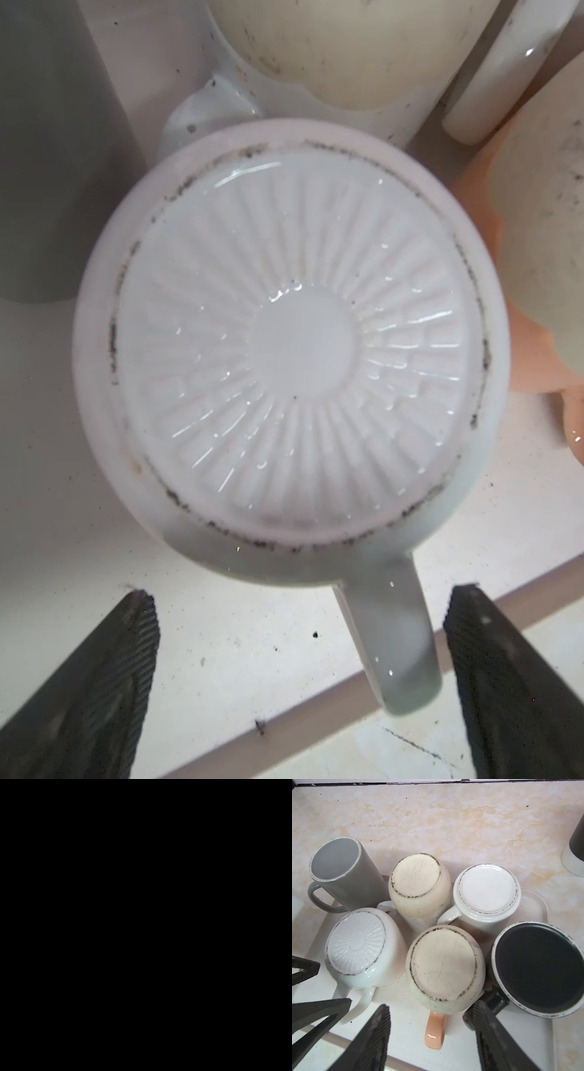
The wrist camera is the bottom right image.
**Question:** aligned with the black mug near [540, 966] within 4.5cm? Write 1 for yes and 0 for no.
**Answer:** 0

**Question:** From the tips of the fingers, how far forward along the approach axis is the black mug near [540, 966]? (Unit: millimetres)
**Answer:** 49mm

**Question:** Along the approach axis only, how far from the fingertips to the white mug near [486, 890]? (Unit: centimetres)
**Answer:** 13.2cm

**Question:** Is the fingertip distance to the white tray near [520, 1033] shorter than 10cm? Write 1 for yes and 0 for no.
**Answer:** 0

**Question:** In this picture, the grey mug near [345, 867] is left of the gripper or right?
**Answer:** left

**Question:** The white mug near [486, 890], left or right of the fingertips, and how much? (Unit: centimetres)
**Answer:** 7.2cm right

